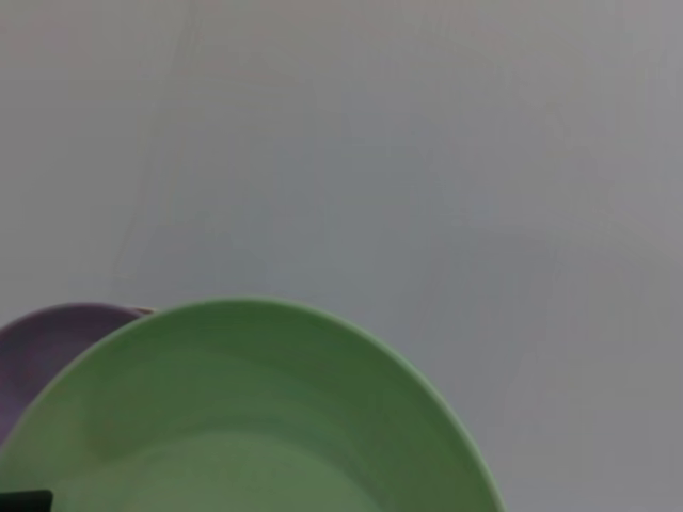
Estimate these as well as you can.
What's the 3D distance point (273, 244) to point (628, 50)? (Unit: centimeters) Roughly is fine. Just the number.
34
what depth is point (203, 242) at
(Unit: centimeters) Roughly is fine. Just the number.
60
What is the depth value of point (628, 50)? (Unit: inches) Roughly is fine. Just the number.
21
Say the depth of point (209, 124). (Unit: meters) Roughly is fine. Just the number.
0.62
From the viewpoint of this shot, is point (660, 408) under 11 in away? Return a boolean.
False
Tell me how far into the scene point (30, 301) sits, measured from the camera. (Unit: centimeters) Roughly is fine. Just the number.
63
